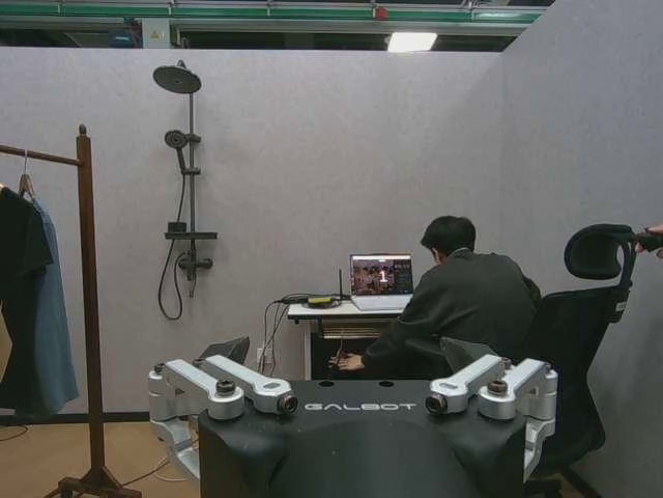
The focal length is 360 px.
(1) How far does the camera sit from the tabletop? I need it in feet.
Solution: 5.6 feet.
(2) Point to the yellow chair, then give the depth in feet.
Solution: Yellow chair not visible.
